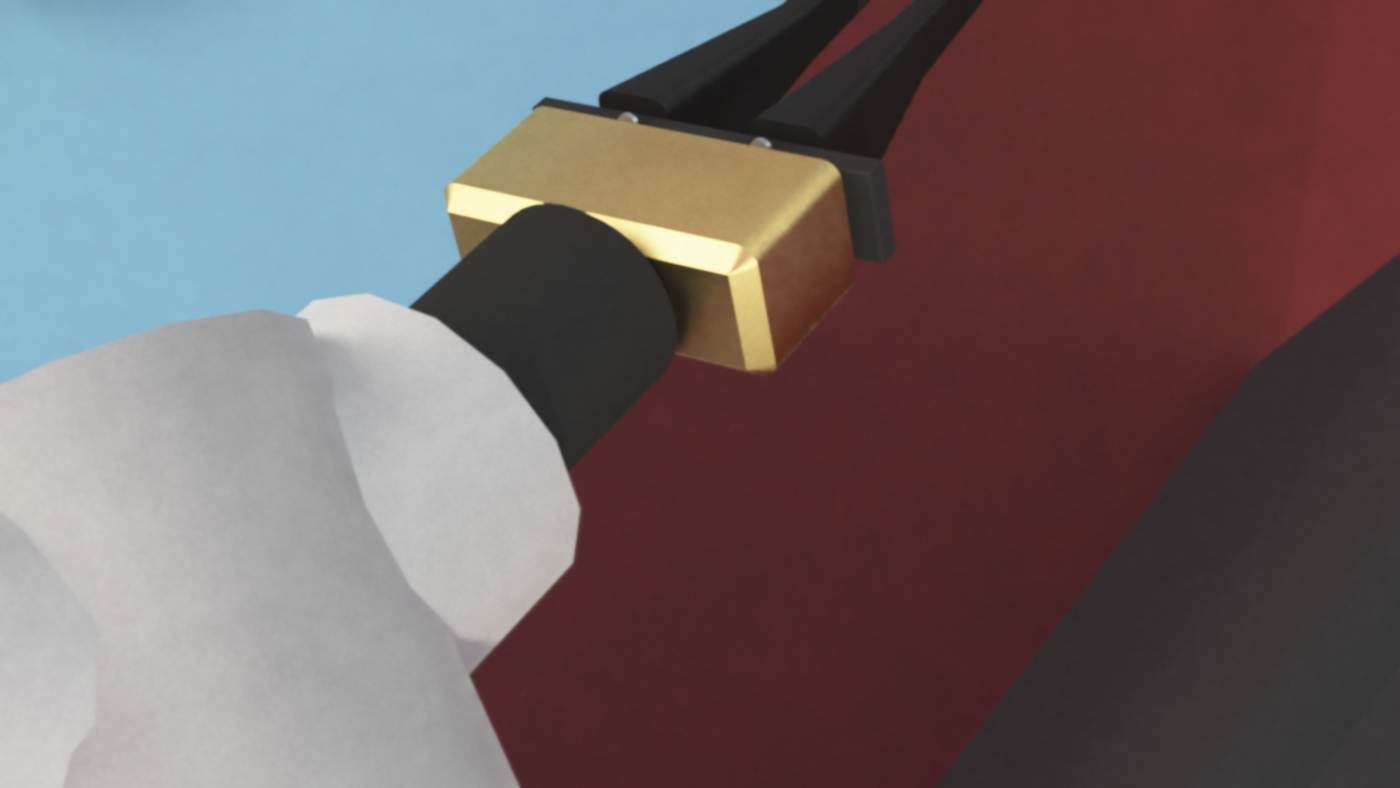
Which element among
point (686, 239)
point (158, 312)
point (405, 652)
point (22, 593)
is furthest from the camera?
point (158, 312)

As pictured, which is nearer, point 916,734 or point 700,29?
point 700,29

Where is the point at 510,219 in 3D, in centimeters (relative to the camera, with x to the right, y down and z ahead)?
(-3.8, -3.5, 48.2)

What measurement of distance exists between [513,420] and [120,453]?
7.7 centimetres

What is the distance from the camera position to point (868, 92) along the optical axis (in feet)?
1.71

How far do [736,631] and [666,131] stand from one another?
4.152ft

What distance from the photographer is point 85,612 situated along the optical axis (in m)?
0.37

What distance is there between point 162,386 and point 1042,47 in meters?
1.50

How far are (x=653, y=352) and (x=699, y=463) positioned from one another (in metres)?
1.30

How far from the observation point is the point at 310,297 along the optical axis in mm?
894

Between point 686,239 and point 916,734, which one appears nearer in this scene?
point 686,239

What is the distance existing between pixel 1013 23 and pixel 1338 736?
4.024 ft

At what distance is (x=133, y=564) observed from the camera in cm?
37.4

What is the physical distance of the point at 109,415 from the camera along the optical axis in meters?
0.38

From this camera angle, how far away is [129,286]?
2.938 feet

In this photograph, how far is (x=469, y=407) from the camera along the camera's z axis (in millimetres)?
424

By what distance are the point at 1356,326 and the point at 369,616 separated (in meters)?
1.03

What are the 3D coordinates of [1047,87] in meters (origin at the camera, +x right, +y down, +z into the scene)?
(0.260, -0.229, 1.814)

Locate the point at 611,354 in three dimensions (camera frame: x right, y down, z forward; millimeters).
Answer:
(-17, -8, 464)

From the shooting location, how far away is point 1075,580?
5.761 ft

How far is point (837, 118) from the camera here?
0.51 metres

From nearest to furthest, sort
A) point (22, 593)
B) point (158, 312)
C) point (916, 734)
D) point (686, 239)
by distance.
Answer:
point (22, 593), point (686, 239), point (158, 312), point (916, 734)
